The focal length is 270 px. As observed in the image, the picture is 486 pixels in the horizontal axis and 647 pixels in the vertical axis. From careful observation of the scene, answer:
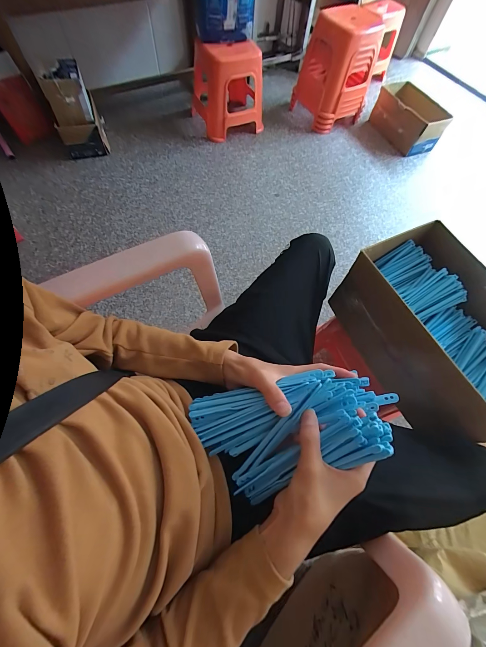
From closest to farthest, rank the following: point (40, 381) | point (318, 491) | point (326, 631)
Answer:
point (40, 381) → point (318, 491) → point (326, 631)

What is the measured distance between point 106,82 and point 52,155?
0.560m

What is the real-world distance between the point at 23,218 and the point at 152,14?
3.242 ft

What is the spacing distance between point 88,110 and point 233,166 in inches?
25.07

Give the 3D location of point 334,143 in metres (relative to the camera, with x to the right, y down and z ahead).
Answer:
(0.495, -0.981, 1.478)

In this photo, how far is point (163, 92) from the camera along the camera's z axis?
4.891 ft

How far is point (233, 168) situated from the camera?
1324 mm

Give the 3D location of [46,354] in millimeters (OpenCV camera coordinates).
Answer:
(-159, 25, 220)

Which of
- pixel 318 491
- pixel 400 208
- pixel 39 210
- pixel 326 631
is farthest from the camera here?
pixel 400 208

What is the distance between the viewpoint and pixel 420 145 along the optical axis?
140.7 cm

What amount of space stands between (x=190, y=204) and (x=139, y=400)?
44.39 inches

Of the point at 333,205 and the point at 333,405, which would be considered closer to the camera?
the point at 333,405

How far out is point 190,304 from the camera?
100.1 centimetres

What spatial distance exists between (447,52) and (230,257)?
2141mm

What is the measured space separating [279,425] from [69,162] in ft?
4.851

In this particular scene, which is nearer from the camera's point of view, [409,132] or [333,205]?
[333,205]

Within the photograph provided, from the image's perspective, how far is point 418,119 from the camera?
1.355 m

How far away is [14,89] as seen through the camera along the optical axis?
42.43 inches

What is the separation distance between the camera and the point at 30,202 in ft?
3.603

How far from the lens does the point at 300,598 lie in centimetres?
62.2

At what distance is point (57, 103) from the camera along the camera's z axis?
3.507 ft

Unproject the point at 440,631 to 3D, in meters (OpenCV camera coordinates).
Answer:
(0.161, 0.251, 0.221)

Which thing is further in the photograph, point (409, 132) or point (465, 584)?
point (409, 132)
